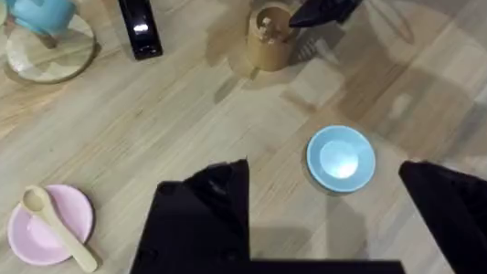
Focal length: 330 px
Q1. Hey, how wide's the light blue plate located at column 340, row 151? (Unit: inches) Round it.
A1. The light blue plate located at column 340, row 151: about 3 inches.

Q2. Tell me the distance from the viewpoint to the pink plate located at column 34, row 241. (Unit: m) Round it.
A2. Maybe 0.33 metres.

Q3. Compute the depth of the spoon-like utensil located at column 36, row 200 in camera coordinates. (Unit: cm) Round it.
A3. 33 centimetres from the camera.

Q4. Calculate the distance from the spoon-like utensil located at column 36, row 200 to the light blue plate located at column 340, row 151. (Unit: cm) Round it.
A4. Roughly 33 centimetres.

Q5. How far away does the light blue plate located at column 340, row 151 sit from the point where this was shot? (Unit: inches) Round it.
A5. Estimated at 15 inches.

